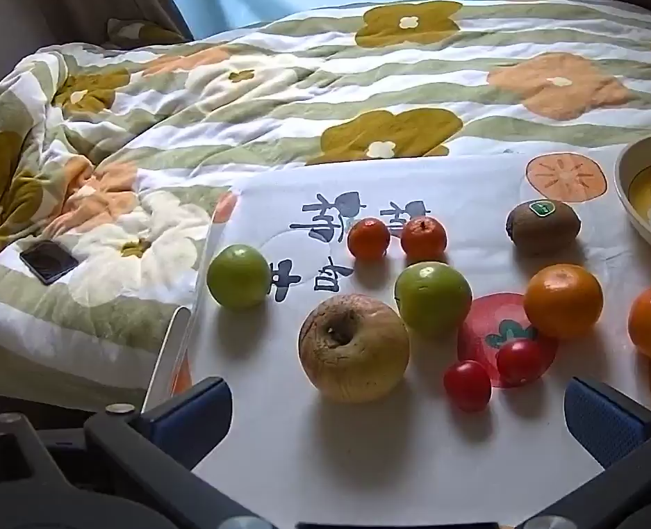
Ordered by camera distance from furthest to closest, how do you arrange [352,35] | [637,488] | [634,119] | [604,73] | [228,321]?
[352,35]
[604,73]
[634,119]
[228,321]
[637,488]

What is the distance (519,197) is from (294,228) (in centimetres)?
21.7

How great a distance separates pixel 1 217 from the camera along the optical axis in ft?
3.033

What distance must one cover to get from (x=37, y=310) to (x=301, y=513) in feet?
2.153

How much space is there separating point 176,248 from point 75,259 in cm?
22.1

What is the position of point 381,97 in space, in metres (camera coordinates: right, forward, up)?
(0.106, 1.002, 0.335)

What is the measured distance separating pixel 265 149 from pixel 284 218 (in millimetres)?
507

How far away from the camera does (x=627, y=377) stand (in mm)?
317

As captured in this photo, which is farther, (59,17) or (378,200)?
(59,17)

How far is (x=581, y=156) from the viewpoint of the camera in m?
0.494

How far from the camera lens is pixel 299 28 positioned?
131.4cm

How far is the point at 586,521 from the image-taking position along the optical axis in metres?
0.058

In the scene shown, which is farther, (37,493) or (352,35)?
(352,35)

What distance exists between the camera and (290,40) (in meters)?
1.275

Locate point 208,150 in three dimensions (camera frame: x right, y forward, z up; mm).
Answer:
(-240, 1017, 228)

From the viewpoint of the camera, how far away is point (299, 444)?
1.119 ft

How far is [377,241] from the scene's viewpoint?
43.3cm

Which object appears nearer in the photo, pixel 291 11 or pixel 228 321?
pixel 228 321

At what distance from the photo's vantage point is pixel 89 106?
3.774 ft

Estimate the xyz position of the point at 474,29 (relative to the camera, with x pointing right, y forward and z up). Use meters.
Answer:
(0.353, 1.147, 0.582)

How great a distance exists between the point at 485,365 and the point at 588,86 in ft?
2.691

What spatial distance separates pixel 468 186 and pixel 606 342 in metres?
0.213

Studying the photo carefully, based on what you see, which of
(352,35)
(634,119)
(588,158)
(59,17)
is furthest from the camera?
(59,17)
